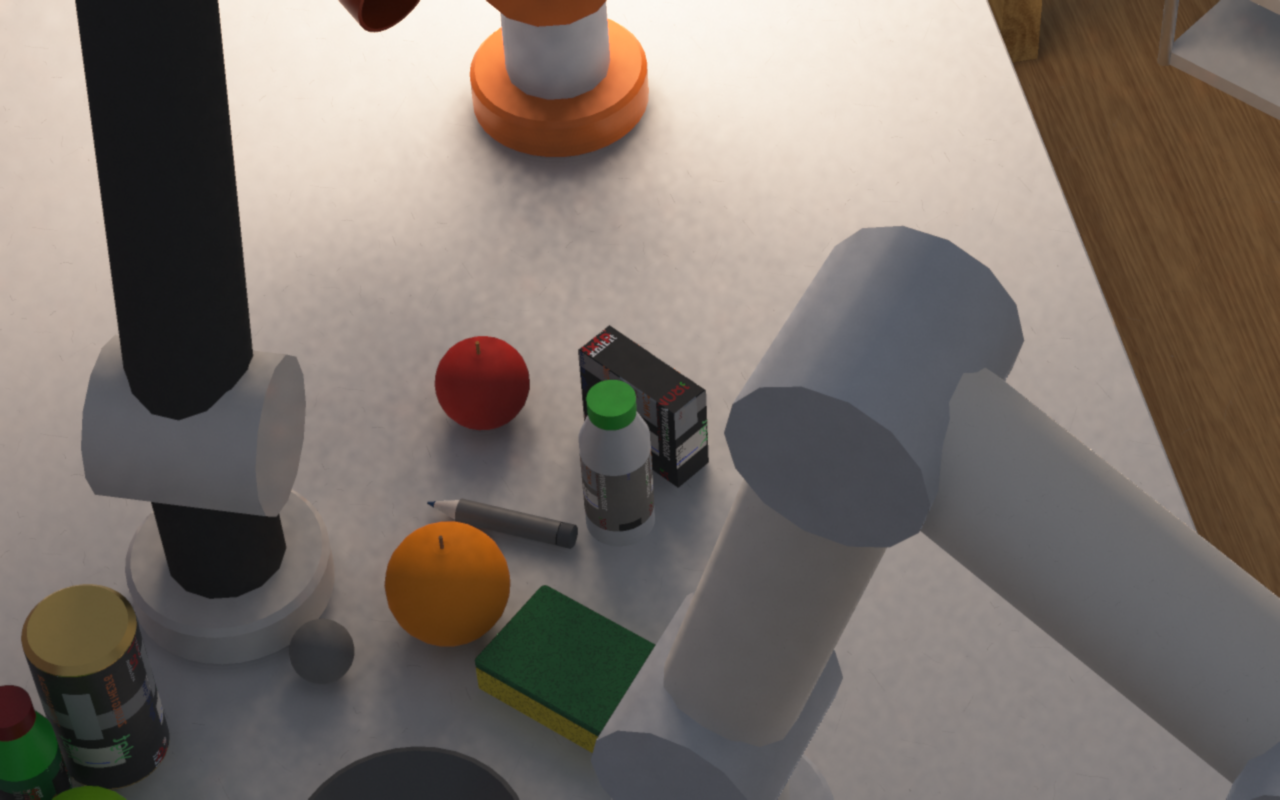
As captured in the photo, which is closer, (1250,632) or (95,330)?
(1250,632)

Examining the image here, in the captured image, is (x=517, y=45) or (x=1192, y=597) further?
(x=517, y=45)

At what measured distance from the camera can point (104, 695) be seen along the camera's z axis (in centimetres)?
162.2

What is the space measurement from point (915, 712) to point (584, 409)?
1.024 ft

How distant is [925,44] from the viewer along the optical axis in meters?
2.104

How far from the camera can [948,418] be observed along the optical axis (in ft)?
4.075

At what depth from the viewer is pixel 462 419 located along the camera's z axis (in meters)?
1.843

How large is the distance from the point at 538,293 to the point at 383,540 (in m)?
0.234

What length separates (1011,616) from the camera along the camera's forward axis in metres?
1.750

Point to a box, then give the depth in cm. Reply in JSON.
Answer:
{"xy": [656, 401], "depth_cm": 178.4}

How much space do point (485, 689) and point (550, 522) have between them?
0.127 metres

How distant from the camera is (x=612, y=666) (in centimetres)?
170.2

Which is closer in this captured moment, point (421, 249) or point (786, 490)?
point (786, 490)

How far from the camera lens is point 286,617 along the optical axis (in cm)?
173.6

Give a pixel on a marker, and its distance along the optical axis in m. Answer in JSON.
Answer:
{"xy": [509, 522], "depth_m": 1.799}

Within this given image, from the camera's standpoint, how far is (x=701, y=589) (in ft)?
4.727

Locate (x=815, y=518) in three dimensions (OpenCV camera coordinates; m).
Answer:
(0.079, 0.054, 1.285)

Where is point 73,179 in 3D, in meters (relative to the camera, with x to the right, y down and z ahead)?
(-0.408, -0.159, 2.047)

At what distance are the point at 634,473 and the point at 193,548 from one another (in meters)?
0.272
